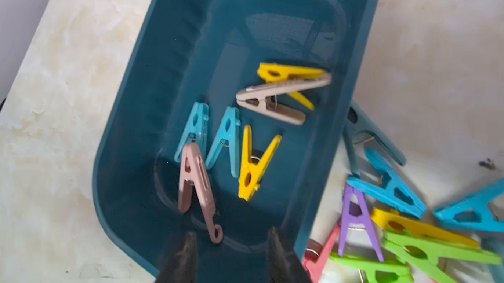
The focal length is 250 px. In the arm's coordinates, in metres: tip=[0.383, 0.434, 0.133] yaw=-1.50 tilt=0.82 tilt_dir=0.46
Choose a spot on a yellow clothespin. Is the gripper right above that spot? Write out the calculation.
Yellow clothespin: at (251, 171)
Where the gripper would land: (287, 216)
Gap right in the image ~ -0.026 m
Gap up in the image ~ 0.031 m
Image right, in the arm's axes = (cos(yaw), sin(yaw)) = (cos(-1.50), sin(-1.50)) = (0.071, -0.997)
Image up, in the arm's axes = (-sin(yaw), cos(yaw)) = (0.997, 0.071)
Move = gap right * image right + gap up * image up = -0.026 * (0.071, -0.997) + 0.031 * (0.997, 0.071) = (0.029, 0.028) m
New position = tip + move = (0.383, 0.434) + (0.029, 0.028) = (0.412, 0.462) m
Distance to move = sqrt(0.029**2 + 0.028**2) = 0.040 m
Lined up (within 0.02 m)? 0.040 >= 0.02, so no
